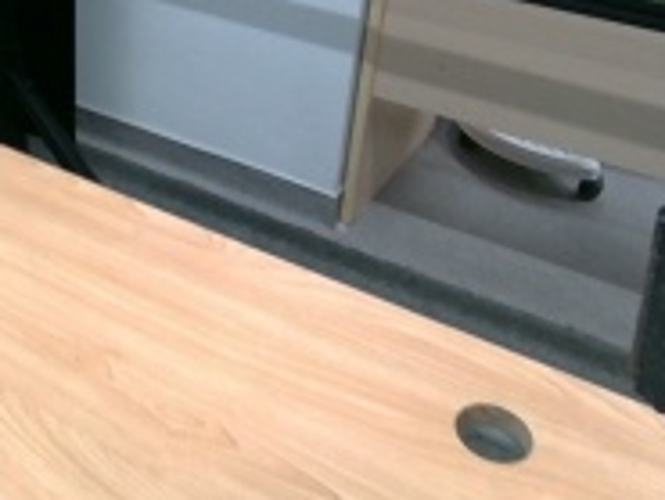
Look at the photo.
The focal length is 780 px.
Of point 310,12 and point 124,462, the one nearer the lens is point 124,462.
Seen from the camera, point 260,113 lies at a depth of 1.75 m.
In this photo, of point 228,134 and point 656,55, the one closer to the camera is point 656,55.
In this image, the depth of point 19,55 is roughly 1.62 m.
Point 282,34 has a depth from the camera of 1.63 m.
